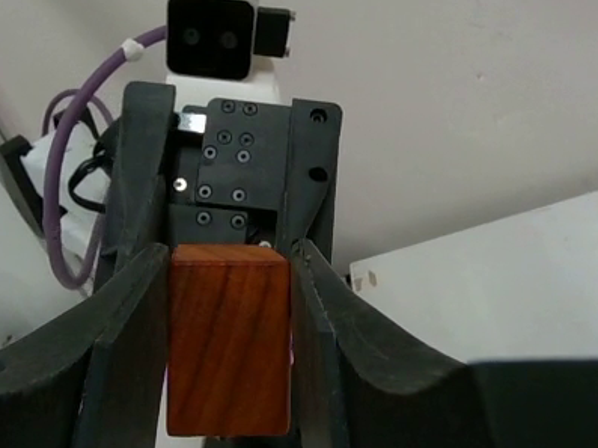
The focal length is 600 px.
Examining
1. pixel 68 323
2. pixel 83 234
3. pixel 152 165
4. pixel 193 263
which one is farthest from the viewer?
pixel 83 234

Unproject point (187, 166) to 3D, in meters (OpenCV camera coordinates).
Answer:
(-0.049, -0.025, 0.260)

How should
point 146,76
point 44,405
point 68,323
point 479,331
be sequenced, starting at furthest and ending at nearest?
point 146,76, point 479,331, point 68,323, point 44,405

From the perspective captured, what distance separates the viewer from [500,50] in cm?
67.2

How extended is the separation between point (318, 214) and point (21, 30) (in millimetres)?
575

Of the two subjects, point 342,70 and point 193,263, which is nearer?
point 193,263

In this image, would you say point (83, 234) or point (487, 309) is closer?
point (83, 234)

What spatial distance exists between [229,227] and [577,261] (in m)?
0.506

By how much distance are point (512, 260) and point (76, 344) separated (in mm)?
653

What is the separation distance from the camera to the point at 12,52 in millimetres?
677

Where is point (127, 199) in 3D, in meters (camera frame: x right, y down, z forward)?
(-0.068, -0.010, 0.231)

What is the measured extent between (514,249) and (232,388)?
607mm

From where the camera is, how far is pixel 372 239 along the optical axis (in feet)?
2.636

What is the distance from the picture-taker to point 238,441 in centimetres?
54.7

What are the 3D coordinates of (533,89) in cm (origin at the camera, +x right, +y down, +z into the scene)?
(27.0, -15.5, 69.5)

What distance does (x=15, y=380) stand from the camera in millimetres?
69

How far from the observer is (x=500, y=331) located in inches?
23.71

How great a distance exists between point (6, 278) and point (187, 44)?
2.508ft

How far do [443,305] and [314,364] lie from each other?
1.923 ft

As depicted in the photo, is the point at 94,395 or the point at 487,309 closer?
the point at 94,395

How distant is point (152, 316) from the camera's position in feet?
0.391

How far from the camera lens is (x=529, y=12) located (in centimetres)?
65.1

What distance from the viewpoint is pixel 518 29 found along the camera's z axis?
0.660m
